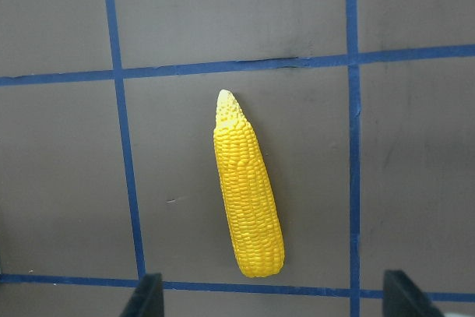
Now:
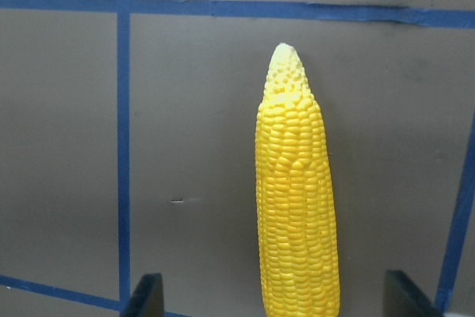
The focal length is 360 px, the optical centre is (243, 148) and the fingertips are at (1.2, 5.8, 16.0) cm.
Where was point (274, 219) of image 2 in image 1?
[232, 199]
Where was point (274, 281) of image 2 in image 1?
[238, 240]
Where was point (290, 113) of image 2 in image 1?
[232, 132]
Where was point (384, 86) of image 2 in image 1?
[291, 107]
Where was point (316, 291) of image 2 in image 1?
[265, 242]
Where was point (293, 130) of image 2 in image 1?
[235, 142]
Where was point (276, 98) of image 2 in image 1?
[223, 124]
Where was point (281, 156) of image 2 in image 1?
[230, 159]
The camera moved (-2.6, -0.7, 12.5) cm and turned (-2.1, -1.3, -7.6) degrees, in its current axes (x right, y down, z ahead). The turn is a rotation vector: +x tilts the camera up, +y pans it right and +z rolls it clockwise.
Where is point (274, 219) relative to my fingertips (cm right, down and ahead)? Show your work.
Match in image 1: (232, 199)
Lens distortion: small
Corrected for the turn = (232, 199) rotated by (2.1, 1.3, 7.6) degrees = (234, 184)
Shift in x = 234 - 274 = -40 px
Pixels from centre = 234 - 243 = -9 px
Depth = (focal length * move right - pixels from centre * move ahead) / shift = (360 * (-2.6) - (-9) * 12.5) / (-40) = (-936 - (-112.5)) / (-40) = -823.5 / (-40) = 20.6 cm
Right of the camera = (x - centre x) * depth / focal length = (274 - 243) * 20.6 / 360 = 1.8 cm
Down from the camera = (y - centre y) * depth / focal length = (219 - 148) * 20.6 / 360 = 4.1 cm
From the fingertips = (right, down, depth) - fingertips = (1.8, 4.1, 20.6) - (1.2, 5.8, 16.0) = (0.6, -1.7, 4.6) cm
Between the fingers? no
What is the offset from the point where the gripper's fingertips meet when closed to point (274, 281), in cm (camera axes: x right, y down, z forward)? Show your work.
Match in image 1: (238, 240)
Lens distortion: small
Corrected for the turn = (238, 240) rotated by (2.1, 1.3, 7.6) degrees = (235, 225)
Shift in y = 225 - 281 = -56 px
Pixels from centre = 225 - 148 = 77 px
Depth = (focal length * move down - pixels from centre * move ahead) / shift = (360 * (-0.7) - 77 * 12.5) / (-56) = (-252 - 962.5) / (-56) = -1214.5 / (-56) = 21.7 cm
Right of the camera = (x - centre x) * depth / focal length = (274 - 243) * 21.7 / 360 = 1.9 cm
Down from the camera = (y - centre y) * depth / focal length = (281 - 148) * 21.7 / 360 = 8.0 cm
From the fingertips = (right, down, depth) - fingertips = (1.9, 8.0, 21.7) - (1.2, 5.8, 16.0) = (0.7, 2.2, 5.7) cm
Between the fingers? no
